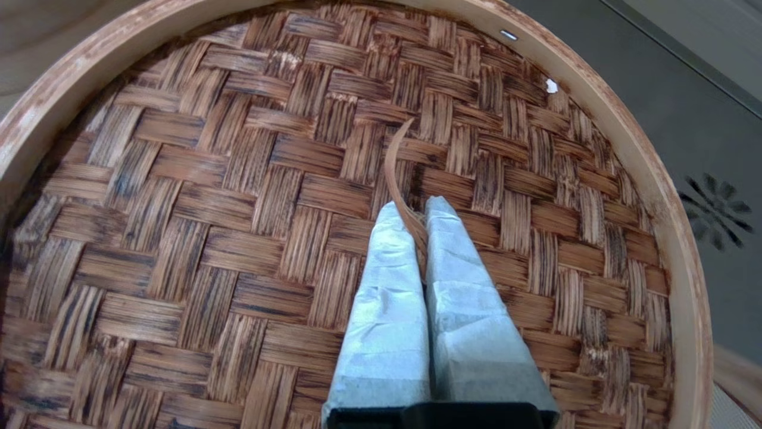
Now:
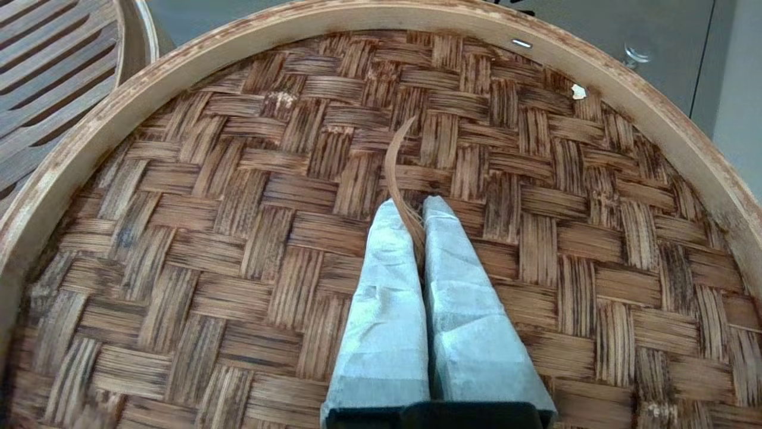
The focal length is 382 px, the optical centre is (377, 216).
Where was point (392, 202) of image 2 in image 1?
moved
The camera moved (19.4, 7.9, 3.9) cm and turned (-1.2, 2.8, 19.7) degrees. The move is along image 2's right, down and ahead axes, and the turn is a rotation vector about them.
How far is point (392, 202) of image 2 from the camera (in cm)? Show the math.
In image 1: it moved, so can't triangulate
Depth ≈ 13.5 cm
